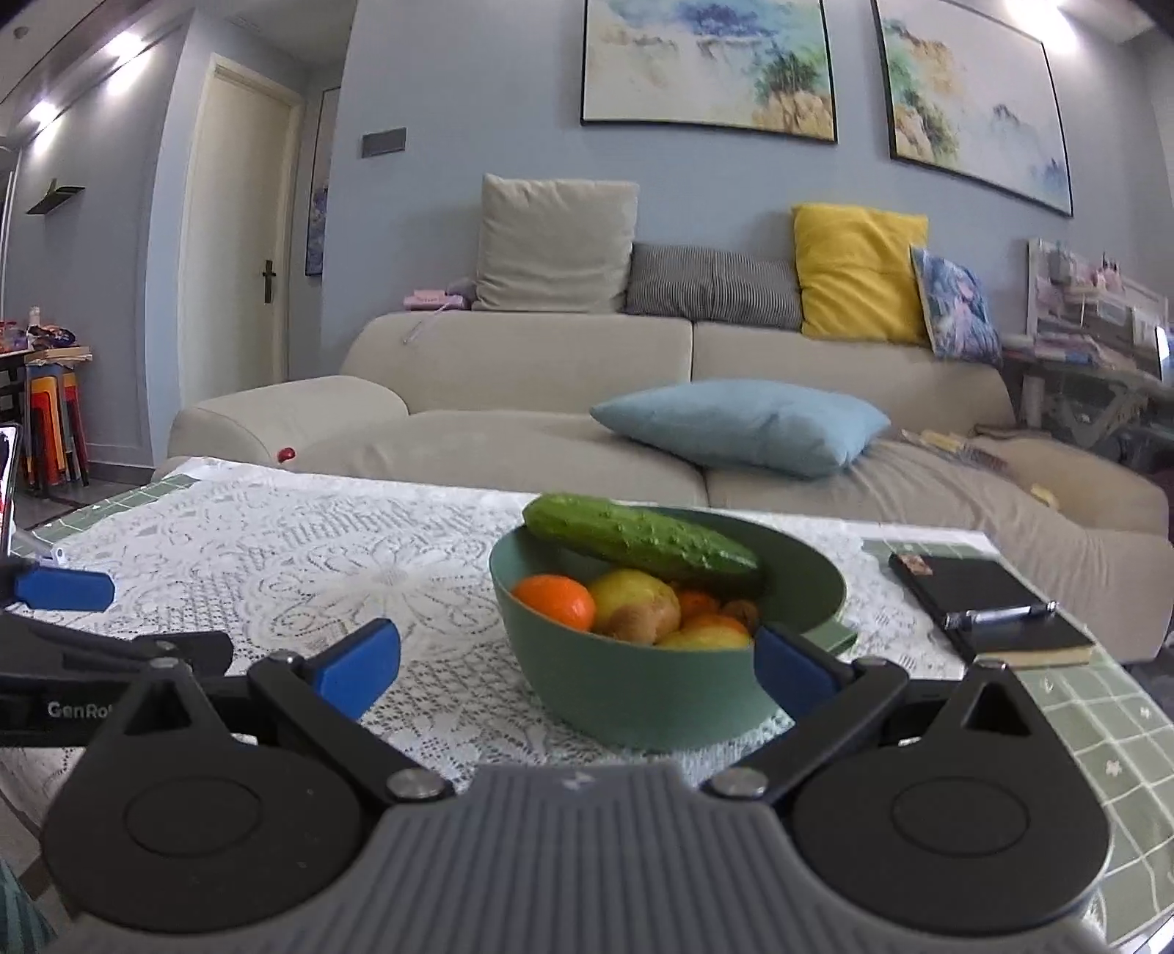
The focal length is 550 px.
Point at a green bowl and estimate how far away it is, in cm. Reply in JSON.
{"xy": [661, 690], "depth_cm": 22.5}
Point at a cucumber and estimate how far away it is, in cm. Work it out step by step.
Location: (639, 540)
Edges: (529, 504), (764, 576)
Size in pixels = √((764 − 529)² + (576 − 504)²) = 246 px
Physical size ≈ 15.8 cm
Depth = focal length × physical size / size in pixels = 550 × 15.8 / 246 = 35.3 cm
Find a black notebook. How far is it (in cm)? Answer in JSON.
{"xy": [991, 610], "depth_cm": 35.5}
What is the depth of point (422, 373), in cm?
144.7
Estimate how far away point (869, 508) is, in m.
0.713
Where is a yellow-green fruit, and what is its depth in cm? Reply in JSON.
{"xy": [632, 599], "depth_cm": 30.2}
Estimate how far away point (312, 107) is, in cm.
239.0
